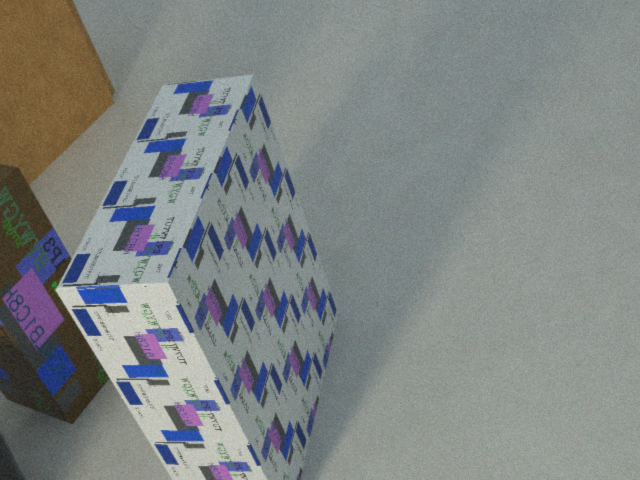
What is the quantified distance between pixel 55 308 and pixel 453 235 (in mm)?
301

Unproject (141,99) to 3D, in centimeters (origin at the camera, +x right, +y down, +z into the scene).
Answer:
(-19.0, -14.9, 101.8)

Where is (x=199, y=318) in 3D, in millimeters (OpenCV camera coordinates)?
(-60, 39, 480)

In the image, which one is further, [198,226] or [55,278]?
[55,278]

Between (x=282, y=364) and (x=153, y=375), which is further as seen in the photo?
(x=282, y=364)

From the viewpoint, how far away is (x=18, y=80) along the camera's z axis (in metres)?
0.92

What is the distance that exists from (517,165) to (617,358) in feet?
0.71

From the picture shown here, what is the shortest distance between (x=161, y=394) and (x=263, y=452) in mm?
75

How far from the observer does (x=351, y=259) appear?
0.75 meters

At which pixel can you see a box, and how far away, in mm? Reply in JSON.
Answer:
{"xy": [208, 288], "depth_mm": 493}

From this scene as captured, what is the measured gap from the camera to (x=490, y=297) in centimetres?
68.4

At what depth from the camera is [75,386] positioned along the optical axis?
27.19 inches

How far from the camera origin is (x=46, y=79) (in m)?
0.94

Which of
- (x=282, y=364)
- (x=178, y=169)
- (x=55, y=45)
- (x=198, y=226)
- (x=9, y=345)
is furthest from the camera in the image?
(x=55, y=45)

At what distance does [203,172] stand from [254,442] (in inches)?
6.10

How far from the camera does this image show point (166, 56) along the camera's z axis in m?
1.07

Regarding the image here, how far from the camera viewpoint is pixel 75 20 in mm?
963

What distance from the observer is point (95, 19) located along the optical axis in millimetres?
1195
